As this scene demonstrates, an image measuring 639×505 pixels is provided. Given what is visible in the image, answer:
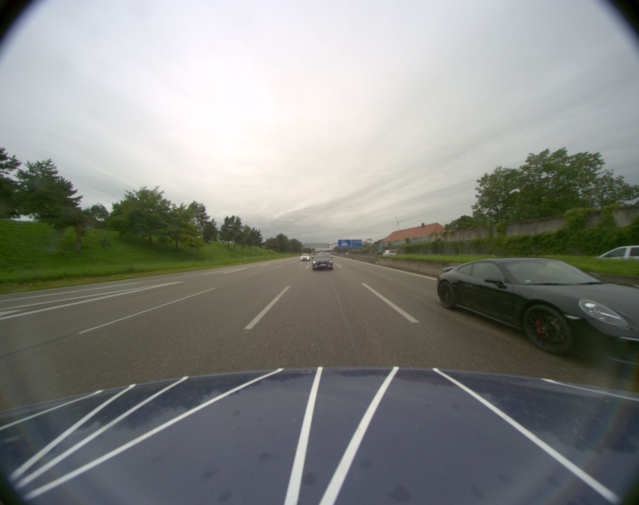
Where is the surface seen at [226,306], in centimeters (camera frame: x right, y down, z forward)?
(-305, 167, 729)

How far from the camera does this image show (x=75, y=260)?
921 inches

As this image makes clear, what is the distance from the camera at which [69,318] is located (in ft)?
21.2

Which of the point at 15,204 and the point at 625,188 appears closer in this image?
the point at 15,204

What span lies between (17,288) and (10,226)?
17373 millimetres

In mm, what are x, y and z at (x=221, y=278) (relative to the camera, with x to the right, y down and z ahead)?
(-7167, 1684, 16151)

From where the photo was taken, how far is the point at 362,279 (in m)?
13.1

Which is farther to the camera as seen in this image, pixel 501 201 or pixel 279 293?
pixel 501 201

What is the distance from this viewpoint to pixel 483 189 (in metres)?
42.1

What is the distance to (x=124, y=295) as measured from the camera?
1008 cm

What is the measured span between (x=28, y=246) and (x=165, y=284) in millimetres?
20992

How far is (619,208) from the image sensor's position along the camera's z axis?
23226mm

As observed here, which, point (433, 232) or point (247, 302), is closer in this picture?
point (247, 302)

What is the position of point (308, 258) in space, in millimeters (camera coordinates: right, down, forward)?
(-2350, 761, 43891)

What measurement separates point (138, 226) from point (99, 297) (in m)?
32.0

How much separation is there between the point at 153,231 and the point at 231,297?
3407cm

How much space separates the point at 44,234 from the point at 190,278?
23533 millimetres

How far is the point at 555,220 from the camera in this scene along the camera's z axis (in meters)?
29.1

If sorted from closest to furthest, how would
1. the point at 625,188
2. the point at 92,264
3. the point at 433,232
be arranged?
the point at 92,264 < the point at 625,188 < the point at 433,232

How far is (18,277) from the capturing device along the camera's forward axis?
49.7 feet

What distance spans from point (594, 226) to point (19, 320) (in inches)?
1694

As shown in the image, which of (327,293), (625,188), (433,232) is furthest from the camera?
(433,232)

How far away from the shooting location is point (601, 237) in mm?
23973
